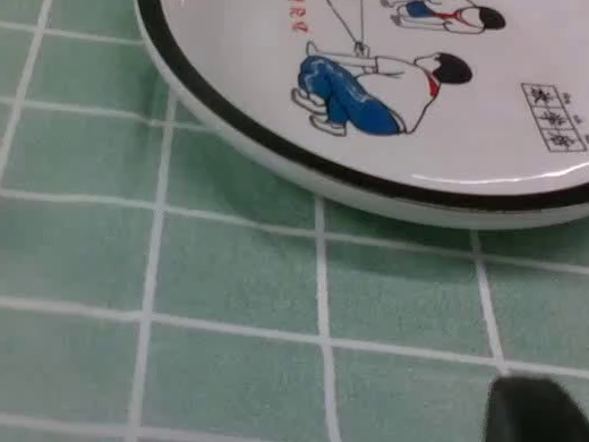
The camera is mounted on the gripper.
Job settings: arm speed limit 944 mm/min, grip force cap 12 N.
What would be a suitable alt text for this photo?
A dark-rimmed white plate with cartoon figures sits on a green cloth with a white grid.
Taking 7 inches as the threshold, is the point at <436, 79> beyond it from the camera? Write 1 for yes and 0 for no.
1
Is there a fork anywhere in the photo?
No, there isn't.
Give me the range from the camera to the cartoon plate at <413, 45>.
15 inches
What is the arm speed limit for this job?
944 mm/min
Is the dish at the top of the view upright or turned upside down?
It is upright, with its inner face showing.
